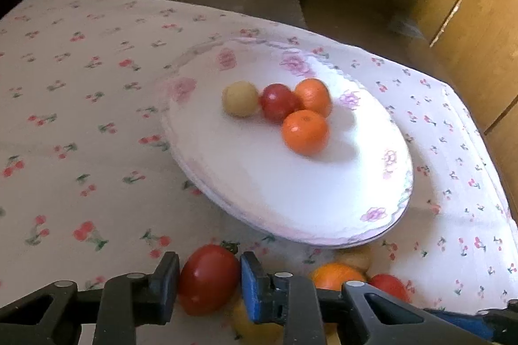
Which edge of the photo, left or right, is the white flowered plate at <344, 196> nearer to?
right
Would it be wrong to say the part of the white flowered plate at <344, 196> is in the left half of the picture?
yes
